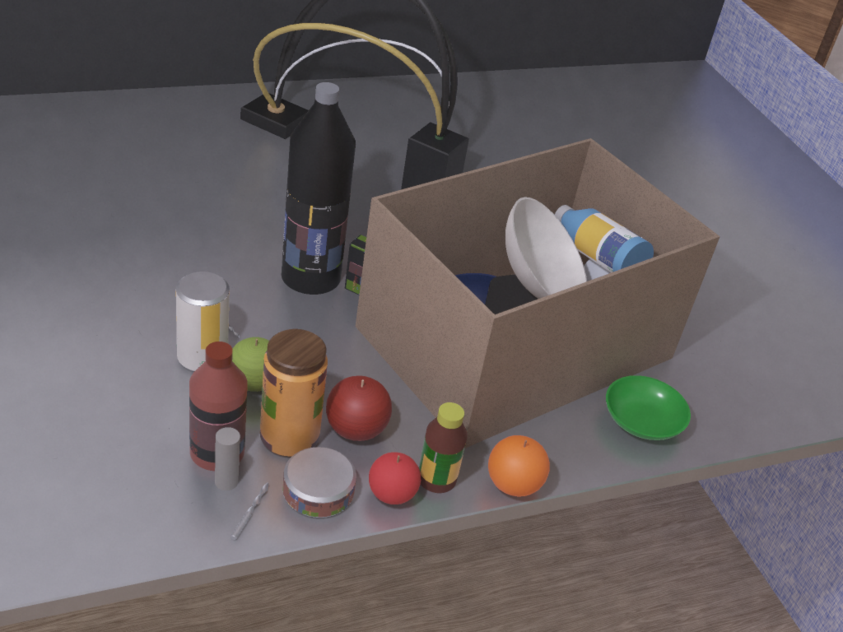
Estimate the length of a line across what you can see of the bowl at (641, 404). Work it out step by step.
Physical span: about 11.4 cm
Opposite edges: (608, 388), (686, 427)
Span in the image = sqrt((686 - 608)^2 + (427 - 388)^2) = 87 px
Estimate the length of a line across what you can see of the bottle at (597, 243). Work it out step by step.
Physical span: about 6.0 cm
Opposite edges: (589, 258), (613, 220)
Span in the image = sqrt((613 - 589)^2 + (258 - 220)^2) = 45 px
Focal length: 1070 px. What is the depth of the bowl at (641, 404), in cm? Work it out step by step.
Depth = focal length * physical span / span in the image = 1070 * 11.4 / 87 = 140.2 cm
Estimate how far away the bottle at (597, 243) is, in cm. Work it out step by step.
Depth = focal length * physical span / span in the image = 1070 * 6.0 / 45 = 142.7 cm
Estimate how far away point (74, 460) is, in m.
1.262
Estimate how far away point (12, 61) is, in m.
1.807
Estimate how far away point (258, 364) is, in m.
1.345
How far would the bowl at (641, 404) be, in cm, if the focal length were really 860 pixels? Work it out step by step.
Depth = focal length * physical span / span in the image = 860 * 11.4 / 87 = 112.7 cm
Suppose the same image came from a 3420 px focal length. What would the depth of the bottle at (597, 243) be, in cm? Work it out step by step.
Depth = focal length * physical span / span in the image = 3420 * 6.0 / 45 = 456.0 cm
